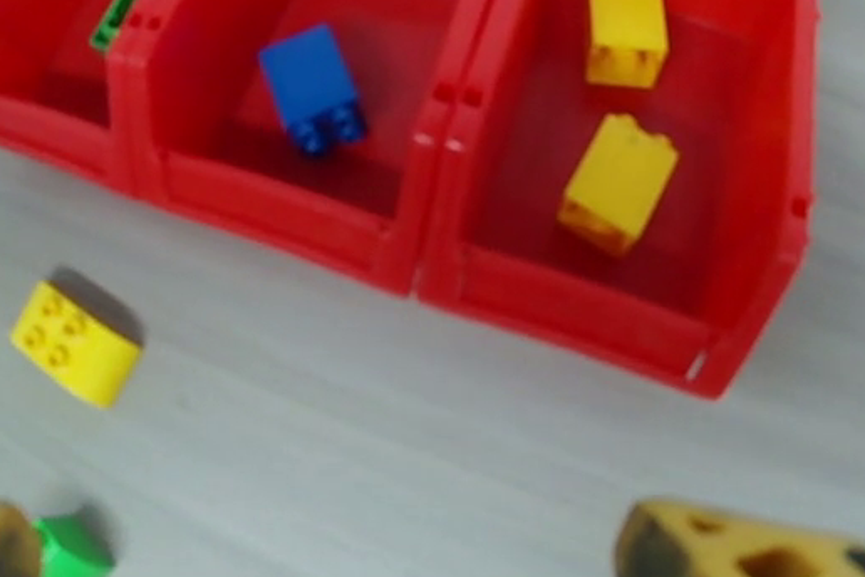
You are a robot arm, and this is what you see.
If I slice the image with a vertical cut through the gripper, which piece, left or right, would contain the yellow brick at x=626, y=56?
Answer: Right
From the camera's view, the space between the small green square plastic brick at x=77, y=562 and the blue lego at x=314, y=94 lies on which side of the small green square plastic brick at x=77, y=562, left or right?
Answer: Right
Viewing this image upside down (turned, not mirrored), which side of the small green square plastic brick at x=77, y=562 is the blue lego at x=314, y=94 on, right or left?
Answer: Left
In the picture, is moving to the yellow brick at x=626, y=56 from the centre a move away from or towards the right edge?
Answer: Towards
If you crop this photo from the bottom edge upward, is the small green square plastic brick at x=77, y=562 the last of the two to be cut away, compared with the yellow brick at x=626, y=56?
Answer: No
